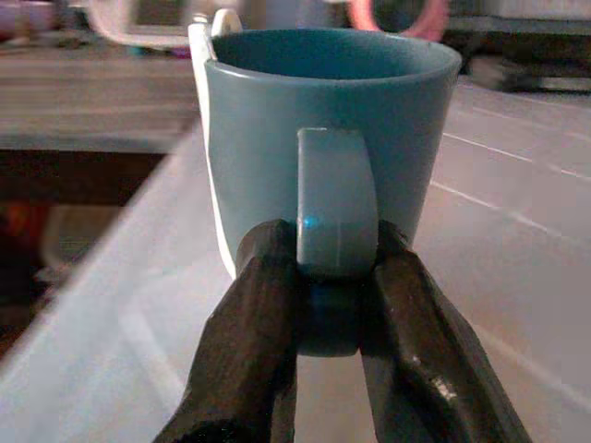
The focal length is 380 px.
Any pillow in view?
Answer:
no
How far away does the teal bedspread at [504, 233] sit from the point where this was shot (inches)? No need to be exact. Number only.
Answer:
no teal bedspread in this image
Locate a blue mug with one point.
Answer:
[331, 138]
